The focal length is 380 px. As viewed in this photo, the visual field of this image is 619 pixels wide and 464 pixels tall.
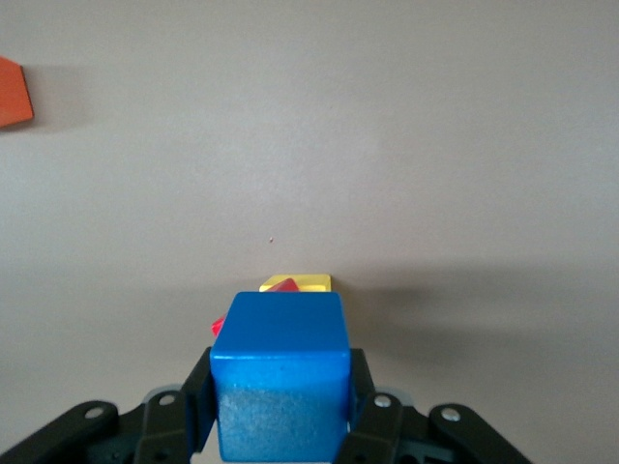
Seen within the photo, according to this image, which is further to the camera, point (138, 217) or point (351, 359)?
point (138, 217)

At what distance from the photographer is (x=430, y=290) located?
30.7 centimetres

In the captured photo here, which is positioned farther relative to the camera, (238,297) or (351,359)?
(238,297)

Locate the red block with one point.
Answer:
(220, 325)

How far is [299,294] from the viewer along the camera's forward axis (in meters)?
0.18

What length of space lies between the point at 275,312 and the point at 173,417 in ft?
0.20

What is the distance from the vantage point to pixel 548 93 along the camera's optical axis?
28.8cm

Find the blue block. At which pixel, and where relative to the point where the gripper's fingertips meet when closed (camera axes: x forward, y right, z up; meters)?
(280, 373), offset (-0.033, 0.000, 0.011)

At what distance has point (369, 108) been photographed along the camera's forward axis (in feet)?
0.99

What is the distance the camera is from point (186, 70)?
1.041 feet

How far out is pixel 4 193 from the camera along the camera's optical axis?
34.5 cm

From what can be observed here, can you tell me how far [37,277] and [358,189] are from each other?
1.010 ft

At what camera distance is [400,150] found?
0.991ft

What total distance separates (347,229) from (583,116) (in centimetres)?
20.2

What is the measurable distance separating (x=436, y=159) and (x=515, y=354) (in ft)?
0.56

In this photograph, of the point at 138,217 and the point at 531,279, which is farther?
the point at 138,217

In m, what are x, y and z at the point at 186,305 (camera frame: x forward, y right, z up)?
(0.332, -0.112, -0.064)

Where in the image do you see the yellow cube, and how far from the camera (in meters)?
(315, 282), 0.289 meters

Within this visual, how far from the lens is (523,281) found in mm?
299

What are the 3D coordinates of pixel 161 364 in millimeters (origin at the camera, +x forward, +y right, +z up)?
(338, -137, -119)
